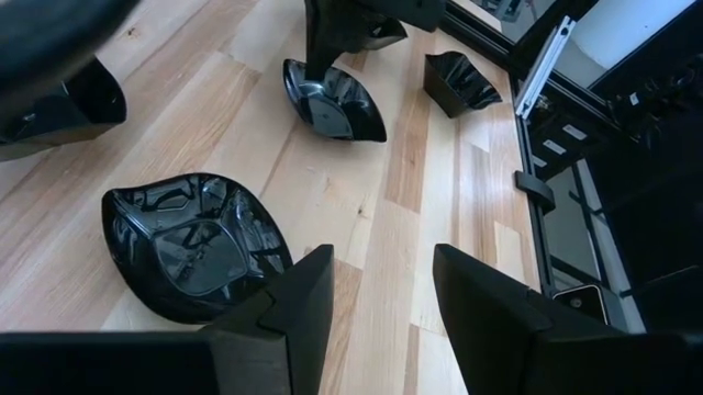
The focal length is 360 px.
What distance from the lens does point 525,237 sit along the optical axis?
374 millimetres

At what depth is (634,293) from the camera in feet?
6.179

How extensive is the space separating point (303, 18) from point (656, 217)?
2.326 metres

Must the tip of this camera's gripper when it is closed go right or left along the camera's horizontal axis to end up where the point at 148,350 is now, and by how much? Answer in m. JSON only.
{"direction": "left", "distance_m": 0.030}

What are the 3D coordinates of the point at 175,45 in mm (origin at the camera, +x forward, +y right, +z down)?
(296, -150, -131)

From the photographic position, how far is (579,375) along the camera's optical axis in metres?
0.048

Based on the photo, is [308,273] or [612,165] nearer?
[308,273]

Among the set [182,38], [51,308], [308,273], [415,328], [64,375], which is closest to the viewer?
[64,375]

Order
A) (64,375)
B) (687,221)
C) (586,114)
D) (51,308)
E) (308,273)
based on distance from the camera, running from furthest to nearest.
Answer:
(687,221) > (586,114) > (51,308) > (308,273) > (64,375)

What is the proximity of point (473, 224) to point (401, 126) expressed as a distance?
12.5 cm

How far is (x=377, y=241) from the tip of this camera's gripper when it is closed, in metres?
0.175

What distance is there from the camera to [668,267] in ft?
5.865

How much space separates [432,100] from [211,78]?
0.255 meters

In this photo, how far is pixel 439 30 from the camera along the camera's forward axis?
546mm

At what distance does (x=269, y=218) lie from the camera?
22.1 centimetres

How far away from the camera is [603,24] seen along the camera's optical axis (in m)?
3.212

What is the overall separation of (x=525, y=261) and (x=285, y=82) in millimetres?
285

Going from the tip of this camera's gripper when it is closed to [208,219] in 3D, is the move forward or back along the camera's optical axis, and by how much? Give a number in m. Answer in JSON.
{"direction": "forward", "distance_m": 0.096}

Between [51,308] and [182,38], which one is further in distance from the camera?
[182,38]

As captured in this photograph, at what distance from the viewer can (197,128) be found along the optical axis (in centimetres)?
26.3

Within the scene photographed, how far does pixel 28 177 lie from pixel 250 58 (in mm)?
198

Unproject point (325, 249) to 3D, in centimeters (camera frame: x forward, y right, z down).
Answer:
(10.2, -0.8, 1.4)

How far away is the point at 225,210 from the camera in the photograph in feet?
0.689

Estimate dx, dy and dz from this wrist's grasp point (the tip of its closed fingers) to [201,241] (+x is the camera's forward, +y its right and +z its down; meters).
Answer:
(0.087, -0.095, 0.004)

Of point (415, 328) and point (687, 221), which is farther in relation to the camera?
point (687, 221)

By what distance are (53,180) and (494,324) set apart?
0.798ft

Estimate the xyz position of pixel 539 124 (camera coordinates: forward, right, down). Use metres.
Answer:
(0.634, 0.334, -0.137)
